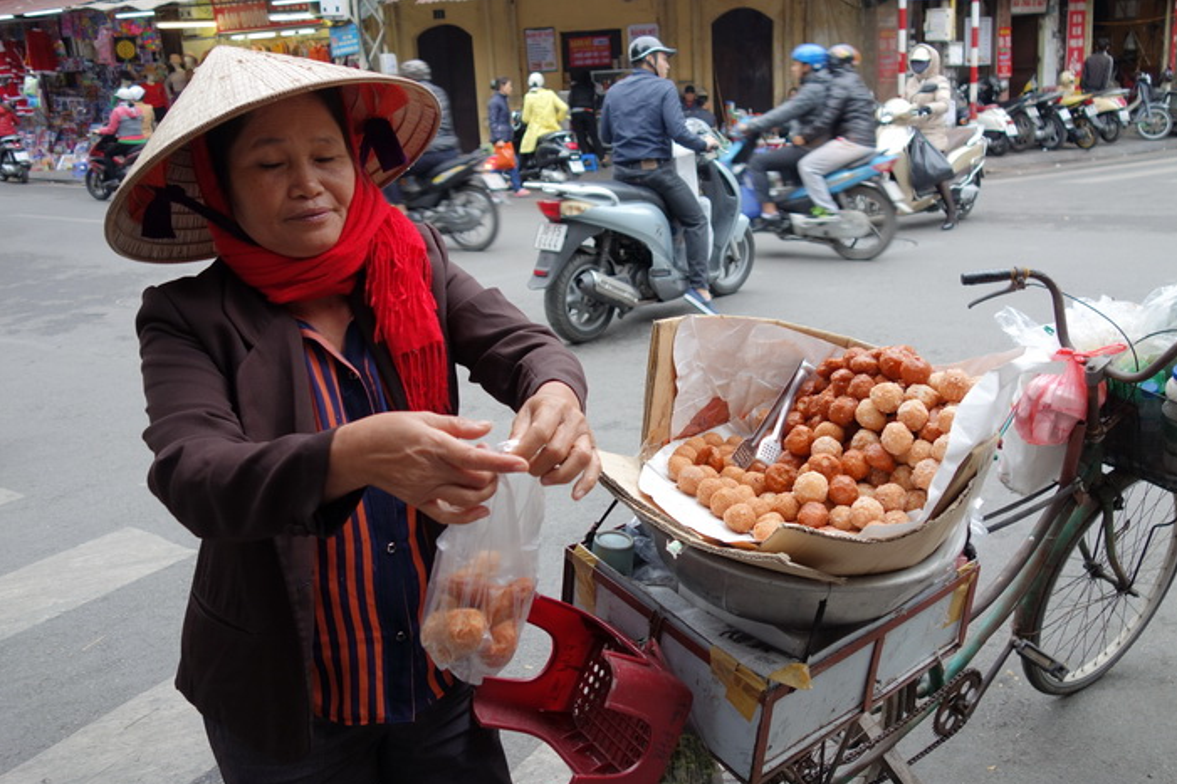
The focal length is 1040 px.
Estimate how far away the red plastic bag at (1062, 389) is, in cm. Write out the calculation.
Opposite edges: (1101, 346), (1043, 446)
Actual span ~ 24.7 cm
Span in the image = sqrt((1101 - 1043)**2 + (446 - 346)**2) = 116 px
Distance from the camera = focal length * actual span / span in the image = 1040 * 24.7 / 116 = 221.4 cm
